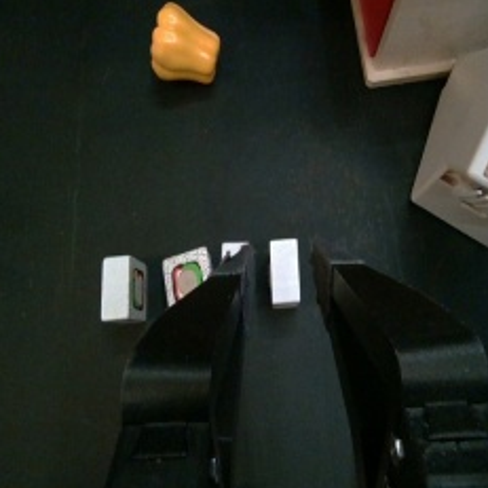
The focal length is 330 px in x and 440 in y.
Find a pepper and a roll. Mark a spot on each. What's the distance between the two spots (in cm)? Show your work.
Pepper: pixel (184, 45), depth ≈ 29.7 cm
Roll: pixel (184, 273), depth ≈ 26.7 cm
Difference in the image plane ≈ 15.0 cm
Depth difference = 29.7 − 26.7 = 3.0 cm
Distance = √(difference in the image plane² + depth difference²) = √(15.0² + 3.0²) = 15.3 cm
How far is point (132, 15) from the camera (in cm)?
34.6
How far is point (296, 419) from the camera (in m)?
0.26
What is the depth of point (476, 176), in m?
0.20
